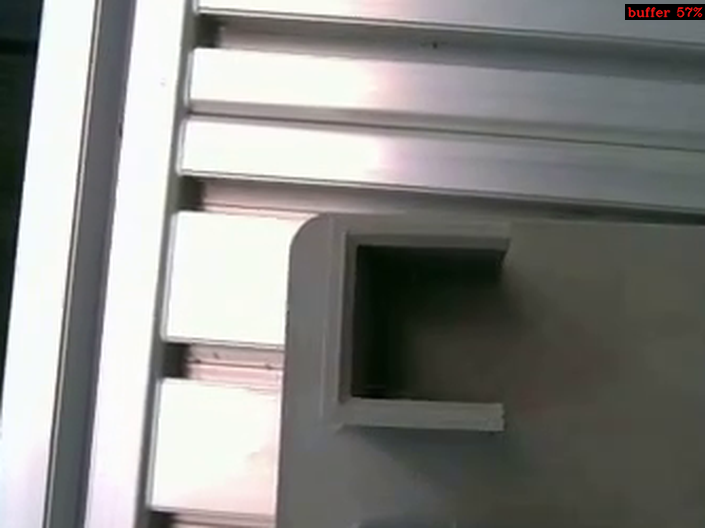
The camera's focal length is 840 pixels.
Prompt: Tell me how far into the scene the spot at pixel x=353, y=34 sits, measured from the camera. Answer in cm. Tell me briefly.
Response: Looks like 21.2 centimetres.

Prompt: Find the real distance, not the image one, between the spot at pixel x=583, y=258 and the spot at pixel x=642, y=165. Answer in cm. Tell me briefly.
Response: I get 2.8 centimetres.

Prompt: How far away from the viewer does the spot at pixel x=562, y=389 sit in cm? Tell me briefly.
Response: Its depth is about 18.4 centimetres.

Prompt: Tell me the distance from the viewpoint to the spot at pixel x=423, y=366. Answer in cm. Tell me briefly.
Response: Its depth is about 18.8 centimetres.

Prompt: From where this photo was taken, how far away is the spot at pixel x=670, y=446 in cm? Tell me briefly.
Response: Depth: 17.9 centimetres.

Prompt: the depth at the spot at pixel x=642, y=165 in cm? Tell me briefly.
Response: Around 19.7 centimetres.

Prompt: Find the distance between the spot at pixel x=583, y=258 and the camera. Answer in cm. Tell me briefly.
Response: About 18.9 centimetres from the camera.

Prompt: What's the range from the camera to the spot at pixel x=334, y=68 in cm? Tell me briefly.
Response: That's 20.9 centimetres.

